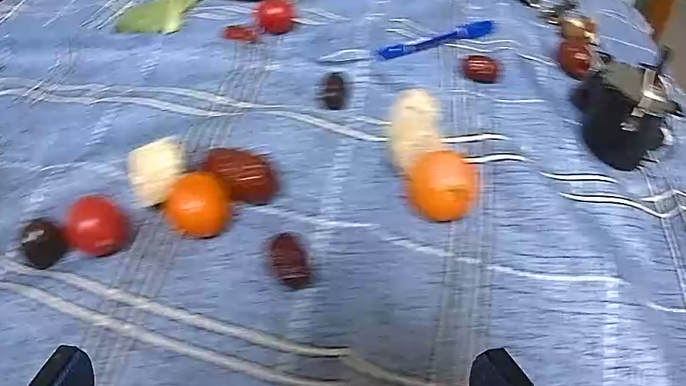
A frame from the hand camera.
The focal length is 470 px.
Going straight to the tomato seen at (94,224) from the orange seen at (198,204), does the wrist move toward the image's left or right side?
a) left
b) right
a)

If the arm carries something sideways from the tomato seen at (94,224) to the orange seen at (198,204), which direction does it move across the picture, right or left?
a) left
b) right
b)

